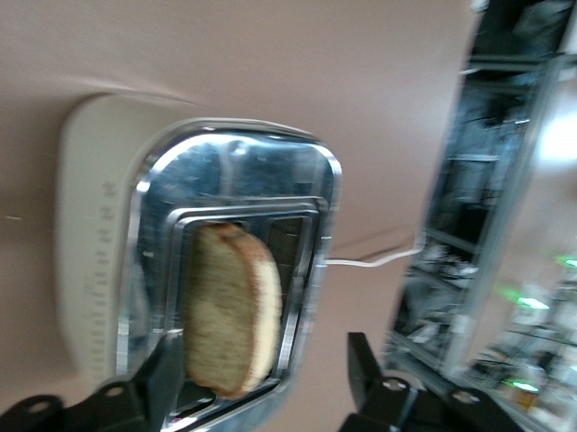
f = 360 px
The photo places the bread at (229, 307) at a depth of 202 mm.
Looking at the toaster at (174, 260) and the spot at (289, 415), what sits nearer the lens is the toaster at (174, 260).
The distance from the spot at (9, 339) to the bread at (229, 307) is 247 mm.
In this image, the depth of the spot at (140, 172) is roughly 168 mm.
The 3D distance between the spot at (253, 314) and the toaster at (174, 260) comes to 51 mm.
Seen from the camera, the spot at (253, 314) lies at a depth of 195 mm.
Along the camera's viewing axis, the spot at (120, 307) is 183 mm out.
